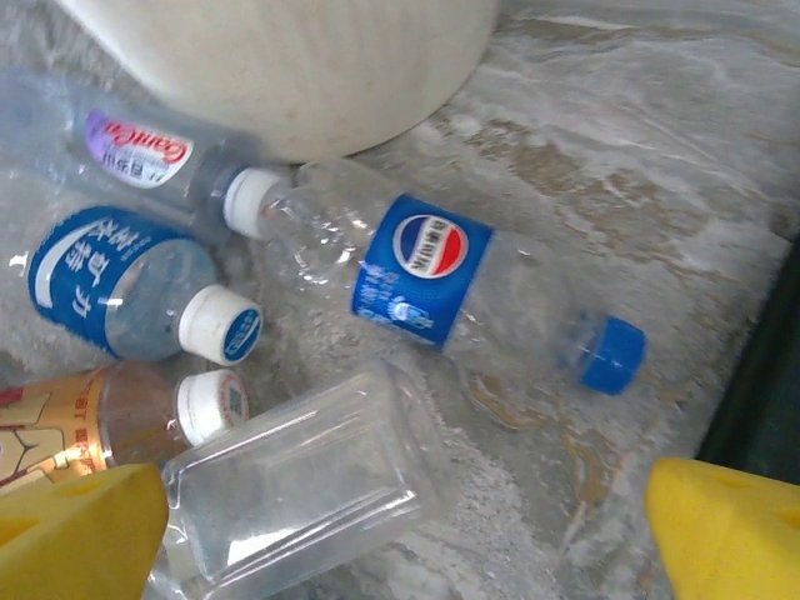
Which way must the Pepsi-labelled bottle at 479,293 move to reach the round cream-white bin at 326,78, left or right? left
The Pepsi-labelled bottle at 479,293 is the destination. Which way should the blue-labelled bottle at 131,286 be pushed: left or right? right
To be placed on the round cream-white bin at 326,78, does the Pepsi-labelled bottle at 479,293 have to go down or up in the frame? up
